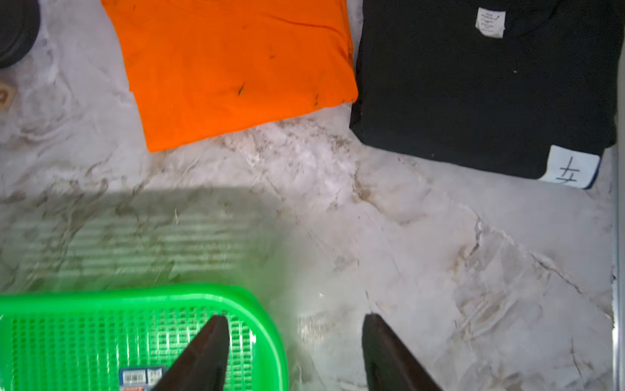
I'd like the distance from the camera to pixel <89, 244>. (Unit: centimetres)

Approx. 28.1 cm

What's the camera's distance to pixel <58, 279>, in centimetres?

Approx. 28.1 cm

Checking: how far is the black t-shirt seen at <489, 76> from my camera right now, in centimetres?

Approx. 27.4 cm

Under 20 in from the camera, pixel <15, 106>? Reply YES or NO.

YES

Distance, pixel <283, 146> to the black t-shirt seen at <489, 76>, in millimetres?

Approx. 229 mm

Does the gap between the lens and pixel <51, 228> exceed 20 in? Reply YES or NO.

NO

